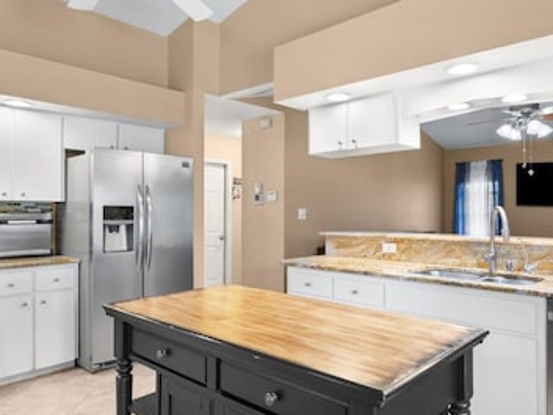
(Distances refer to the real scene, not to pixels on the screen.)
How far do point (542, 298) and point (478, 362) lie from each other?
0.49m

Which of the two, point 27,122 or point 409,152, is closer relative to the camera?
point 27,122

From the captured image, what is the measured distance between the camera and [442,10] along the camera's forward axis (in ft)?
8.03

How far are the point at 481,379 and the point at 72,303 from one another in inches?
123

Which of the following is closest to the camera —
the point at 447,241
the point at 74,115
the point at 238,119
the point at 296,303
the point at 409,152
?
the point at 296,303

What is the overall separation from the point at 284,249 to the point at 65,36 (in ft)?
9.24

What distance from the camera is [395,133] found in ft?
9.98

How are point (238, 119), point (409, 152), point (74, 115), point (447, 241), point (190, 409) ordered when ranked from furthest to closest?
point (409, 152), point (238, 119), point (74, 115), point (447, 241), point (190, 409)

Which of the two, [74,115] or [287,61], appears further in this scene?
[74,115]

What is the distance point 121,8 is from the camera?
4.10 meters

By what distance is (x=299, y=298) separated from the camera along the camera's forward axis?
1847mm

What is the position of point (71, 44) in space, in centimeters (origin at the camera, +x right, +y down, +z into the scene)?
(-189, -151, 401)

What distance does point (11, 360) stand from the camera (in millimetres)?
3291

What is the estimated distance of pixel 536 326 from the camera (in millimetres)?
2134

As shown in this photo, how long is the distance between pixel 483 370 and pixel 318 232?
2235mm

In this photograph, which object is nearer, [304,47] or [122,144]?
[304,47]

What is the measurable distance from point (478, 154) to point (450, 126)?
1.22 meters

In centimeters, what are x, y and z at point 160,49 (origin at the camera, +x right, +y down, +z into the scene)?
(-122, -168, 457)

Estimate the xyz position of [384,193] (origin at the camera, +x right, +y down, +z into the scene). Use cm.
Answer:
(139, -18, 540)

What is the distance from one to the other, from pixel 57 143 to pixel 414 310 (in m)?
3.28

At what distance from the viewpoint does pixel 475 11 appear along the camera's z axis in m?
2.32

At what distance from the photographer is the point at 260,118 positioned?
4.47 m

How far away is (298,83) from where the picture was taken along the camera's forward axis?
3.21m
